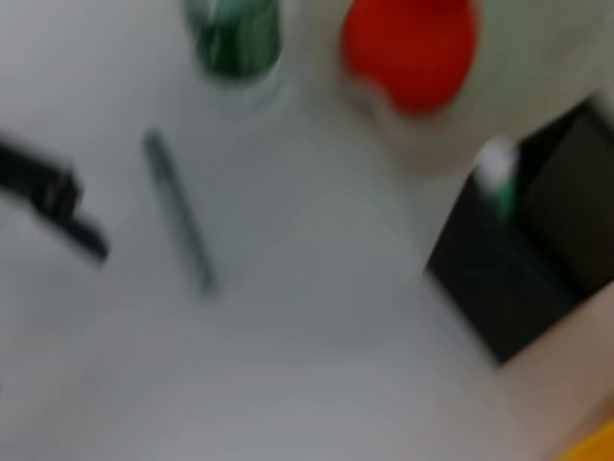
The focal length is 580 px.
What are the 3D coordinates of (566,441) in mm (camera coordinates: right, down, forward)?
(134, 111, 311)

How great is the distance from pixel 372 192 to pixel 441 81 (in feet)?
0.258

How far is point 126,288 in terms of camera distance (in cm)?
34.6

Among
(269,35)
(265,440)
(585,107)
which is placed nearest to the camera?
(585,107)

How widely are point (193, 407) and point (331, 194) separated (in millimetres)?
150

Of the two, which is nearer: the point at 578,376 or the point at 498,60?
the point at 578,376

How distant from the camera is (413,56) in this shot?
34.9cm

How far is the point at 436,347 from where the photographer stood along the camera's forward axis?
330 mm

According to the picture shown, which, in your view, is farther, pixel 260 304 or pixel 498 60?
pixel 498 60

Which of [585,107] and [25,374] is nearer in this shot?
[585,107]

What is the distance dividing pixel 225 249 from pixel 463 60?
18.3cm

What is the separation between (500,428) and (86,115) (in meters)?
0.320

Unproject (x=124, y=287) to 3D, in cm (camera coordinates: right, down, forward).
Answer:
(-11.2, 3.3, 34.6)

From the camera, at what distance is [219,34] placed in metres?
0.334

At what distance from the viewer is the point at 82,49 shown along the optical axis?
16.15 inches

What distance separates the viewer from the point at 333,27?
412 millimetres

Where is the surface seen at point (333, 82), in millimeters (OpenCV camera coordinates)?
(14, -102, 396)

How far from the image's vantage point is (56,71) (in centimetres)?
40.4

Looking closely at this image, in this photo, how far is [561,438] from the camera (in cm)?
31.1

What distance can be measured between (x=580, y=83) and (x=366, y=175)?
157 mm

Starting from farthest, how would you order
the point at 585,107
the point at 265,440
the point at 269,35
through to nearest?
the point at 269,35 > the point at 265,440 > the point at 585,107

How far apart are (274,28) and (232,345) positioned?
19.0cm

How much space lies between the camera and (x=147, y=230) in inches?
14.16
